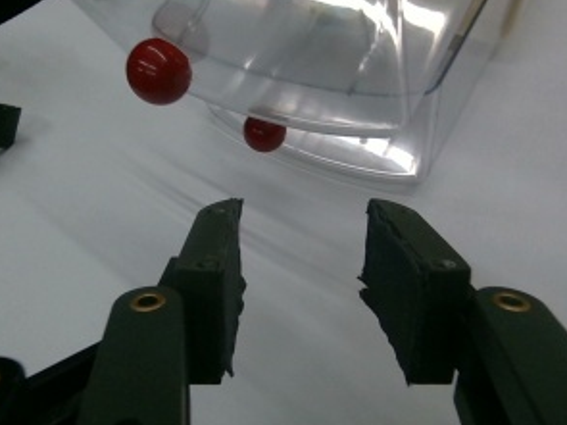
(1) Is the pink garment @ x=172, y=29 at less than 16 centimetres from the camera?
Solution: I can't see the pink garment here.
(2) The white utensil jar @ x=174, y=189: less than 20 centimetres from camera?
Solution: The camera can't see the white utensil jar from here.
